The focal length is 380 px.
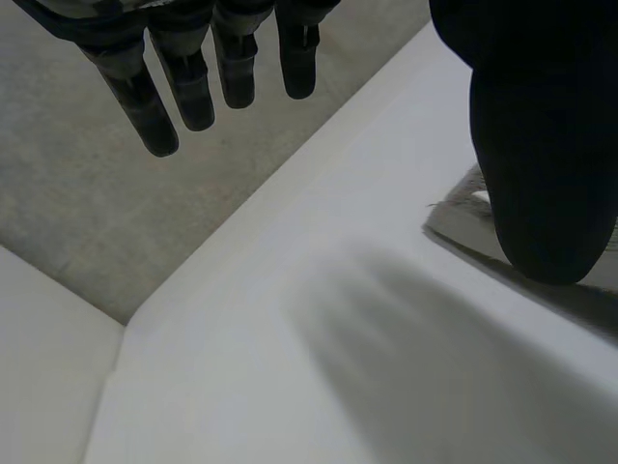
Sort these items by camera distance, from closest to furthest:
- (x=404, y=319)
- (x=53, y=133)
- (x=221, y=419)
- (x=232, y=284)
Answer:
1. (x=404, y=319)
2. (x=221, y=419)
3. (x=232, y=284)
4. (x=53, y=133)

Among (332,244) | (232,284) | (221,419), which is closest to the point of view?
(221,419)

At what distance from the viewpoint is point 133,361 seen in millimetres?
504

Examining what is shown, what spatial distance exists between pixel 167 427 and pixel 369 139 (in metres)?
0.38

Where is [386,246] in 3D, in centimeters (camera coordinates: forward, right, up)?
(30.0, 6.1, -0.8)

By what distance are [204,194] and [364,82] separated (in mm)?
354

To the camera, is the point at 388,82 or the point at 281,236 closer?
the point at 281,236

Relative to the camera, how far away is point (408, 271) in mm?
262

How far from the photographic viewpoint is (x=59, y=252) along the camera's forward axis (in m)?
0.62

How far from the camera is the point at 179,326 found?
19.01 inches

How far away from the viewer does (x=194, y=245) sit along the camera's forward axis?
0.68 meters

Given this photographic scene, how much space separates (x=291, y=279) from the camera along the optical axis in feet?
1.20

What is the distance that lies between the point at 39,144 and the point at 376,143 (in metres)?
0.50

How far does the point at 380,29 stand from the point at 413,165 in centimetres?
44.0

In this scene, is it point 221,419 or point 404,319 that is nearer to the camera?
point 404,319

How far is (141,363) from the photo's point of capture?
47.6 cm

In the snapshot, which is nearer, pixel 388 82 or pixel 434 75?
pixel 434 75

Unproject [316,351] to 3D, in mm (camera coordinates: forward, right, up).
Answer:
(267, 4, -82)

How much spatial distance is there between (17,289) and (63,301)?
6.7 centimetres

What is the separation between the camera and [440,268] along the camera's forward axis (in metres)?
0.24

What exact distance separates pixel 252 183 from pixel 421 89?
0.33 meters

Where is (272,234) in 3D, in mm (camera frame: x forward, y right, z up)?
(479, -47, 1)

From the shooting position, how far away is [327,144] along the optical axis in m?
0.58
